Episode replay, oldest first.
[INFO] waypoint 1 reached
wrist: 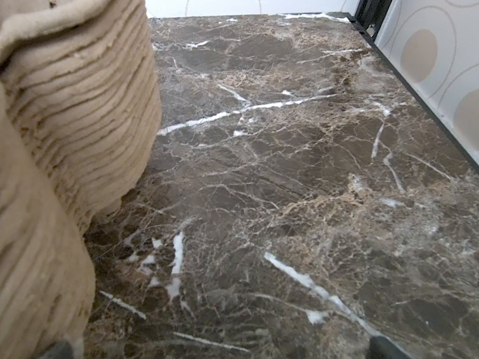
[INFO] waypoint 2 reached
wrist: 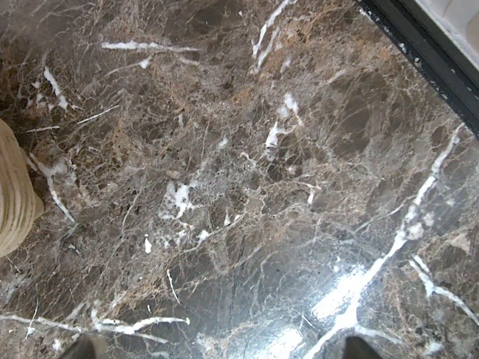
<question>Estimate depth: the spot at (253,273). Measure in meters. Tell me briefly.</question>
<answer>Estimated at 0.246m.</answer>
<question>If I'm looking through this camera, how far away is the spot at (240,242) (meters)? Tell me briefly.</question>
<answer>The camera is 0.247m from the spot at (240,242).</answer>
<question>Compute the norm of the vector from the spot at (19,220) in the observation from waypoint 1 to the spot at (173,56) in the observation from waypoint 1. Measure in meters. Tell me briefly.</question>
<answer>Close to 0.270m.</answer>
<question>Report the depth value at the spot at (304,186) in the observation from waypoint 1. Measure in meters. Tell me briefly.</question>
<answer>0.221m or so.</answer>
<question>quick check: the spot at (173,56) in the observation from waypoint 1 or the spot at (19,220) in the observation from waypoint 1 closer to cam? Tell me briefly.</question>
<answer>It looks like the spot at (19,220) in the observation from waypoint 1 is nearer.</answer>
